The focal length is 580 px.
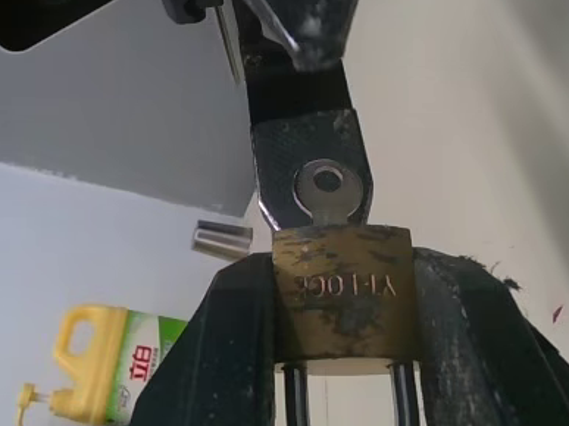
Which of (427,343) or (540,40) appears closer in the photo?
(427,343)

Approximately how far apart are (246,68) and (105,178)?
761 mm

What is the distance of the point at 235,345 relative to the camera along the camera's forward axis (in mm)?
70

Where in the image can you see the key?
[328, 188]

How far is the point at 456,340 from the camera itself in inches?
2.87

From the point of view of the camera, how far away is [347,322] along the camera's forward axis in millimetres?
87

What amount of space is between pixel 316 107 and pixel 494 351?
2.90 inches

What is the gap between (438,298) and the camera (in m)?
0.081

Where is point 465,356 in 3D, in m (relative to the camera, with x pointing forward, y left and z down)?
(0.069, -0.022, 0.017)

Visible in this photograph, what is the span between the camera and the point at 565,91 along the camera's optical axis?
0.229 meters

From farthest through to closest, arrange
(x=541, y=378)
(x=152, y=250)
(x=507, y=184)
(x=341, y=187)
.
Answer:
(x=152, y=250) → (x=507, y=184) → (x=341, y=187) → (x=541, y=378)

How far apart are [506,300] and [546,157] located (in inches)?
6.99

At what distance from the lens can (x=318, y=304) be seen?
8.9 cm

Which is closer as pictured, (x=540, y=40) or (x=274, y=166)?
(x=274, y=166)

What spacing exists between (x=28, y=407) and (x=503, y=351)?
0.697 m

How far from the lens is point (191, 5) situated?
0.475 feet

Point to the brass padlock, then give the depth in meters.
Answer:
(346, 290), 0.089 meters

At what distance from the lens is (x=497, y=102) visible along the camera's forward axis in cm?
27.5

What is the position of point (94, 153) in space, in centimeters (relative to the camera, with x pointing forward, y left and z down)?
(82.3, 26.8, -8.4)
